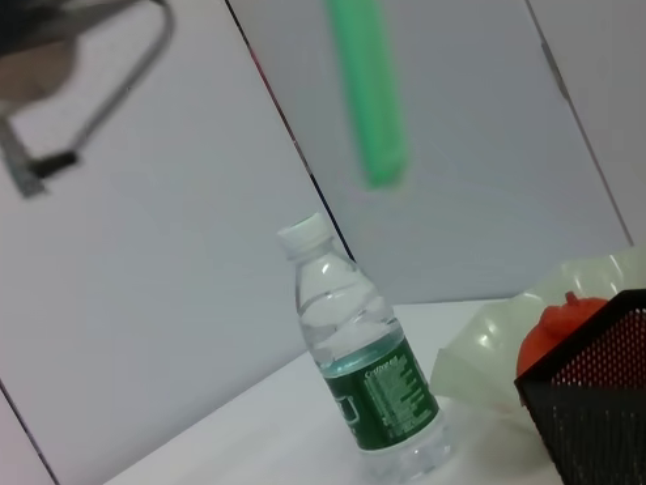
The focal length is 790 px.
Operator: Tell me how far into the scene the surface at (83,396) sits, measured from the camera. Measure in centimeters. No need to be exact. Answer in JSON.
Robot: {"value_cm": 84}
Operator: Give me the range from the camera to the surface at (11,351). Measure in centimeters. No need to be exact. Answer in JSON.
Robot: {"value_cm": 82}
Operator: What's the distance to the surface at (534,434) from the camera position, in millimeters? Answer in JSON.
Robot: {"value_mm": 493}
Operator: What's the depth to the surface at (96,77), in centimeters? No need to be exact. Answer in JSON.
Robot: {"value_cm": 86}
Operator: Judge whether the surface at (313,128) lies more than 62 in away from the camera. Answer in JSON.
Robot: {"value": false}
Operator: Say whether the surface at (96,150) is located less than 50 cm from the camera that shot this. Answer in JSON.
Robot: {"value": false}
